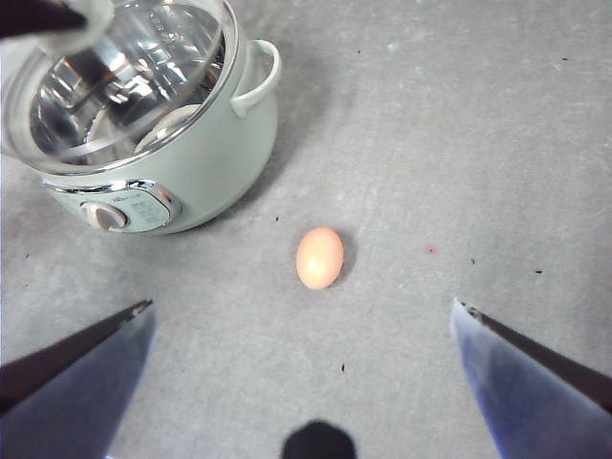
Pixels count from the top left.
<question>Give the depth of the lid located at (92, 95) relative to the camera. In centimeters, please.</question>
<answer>Around 46.3 centimeters.</answer>
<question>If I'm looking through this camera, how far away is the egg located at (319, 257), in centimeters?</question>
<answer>Around 37.9 centimeters.</answer>
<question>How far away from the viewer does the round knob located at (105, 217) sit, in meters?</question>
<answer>Around 0.383 meters.</answer>
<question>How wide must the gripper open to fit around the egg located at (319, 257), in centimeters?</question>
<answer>Around 4.1 centimeters.</answer>
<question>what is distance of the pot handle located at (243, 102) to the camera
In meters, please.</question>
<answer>Around 0.368 meters.</answer>
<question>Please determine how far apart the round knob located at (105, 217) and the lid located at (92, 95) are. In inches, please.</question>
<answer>Around 6.4 inches.</answer>
